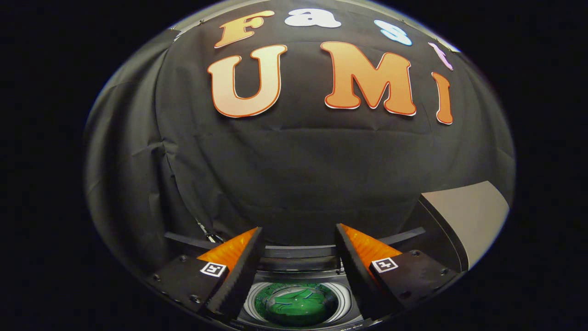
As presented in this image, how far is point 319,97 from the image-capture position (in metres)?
0.42

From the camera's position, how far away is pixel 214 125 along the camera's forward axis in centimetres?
48.8

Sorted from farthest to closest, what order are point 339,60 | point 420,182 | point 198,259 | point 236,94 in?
point 420,182, point 236,94, point 339,60, point 198,259

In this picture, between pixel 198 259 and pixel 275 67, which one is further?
pixel 275 67

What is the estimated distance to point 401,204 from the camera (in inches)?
22.96

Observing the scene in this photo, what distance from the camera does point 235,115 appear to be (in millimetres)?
460

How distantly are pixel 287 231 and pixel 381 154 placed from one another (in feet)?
1.98

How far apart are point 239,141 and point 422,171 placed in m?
0.81

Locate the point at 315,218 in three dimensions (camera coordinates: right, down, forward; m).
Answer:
(0.081, 0.264, 0.640)

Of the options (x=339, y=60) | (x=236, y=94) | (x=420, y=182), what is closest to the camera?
(x=339, y=60)

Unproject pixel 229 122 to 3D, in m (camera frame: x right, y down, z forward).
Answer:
(-0.253, -0.193, 0.479)

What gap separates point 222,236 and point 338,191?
2.439 ft

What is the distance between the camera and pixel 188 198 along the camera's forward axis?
1.819ft

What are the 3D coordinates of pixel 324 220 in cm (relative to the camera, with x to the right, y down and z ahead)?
(12.1, 28.4, 64.5)

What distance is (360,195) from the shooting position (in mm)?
572

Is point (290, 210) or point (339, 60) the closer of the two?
point (339, 60)

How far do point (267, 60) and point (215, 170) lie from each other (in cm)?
54.3

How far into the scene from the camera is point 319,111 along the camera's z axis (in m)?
0.44

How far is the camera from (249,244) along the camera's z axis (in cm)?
10.7

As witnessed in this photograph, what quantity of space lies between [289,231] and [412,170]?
0.68 m

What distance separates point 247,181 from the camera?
0.59 meters

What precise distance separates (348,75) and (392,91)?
173 mm

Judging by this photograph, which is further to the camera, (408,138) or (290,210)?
(290,210)
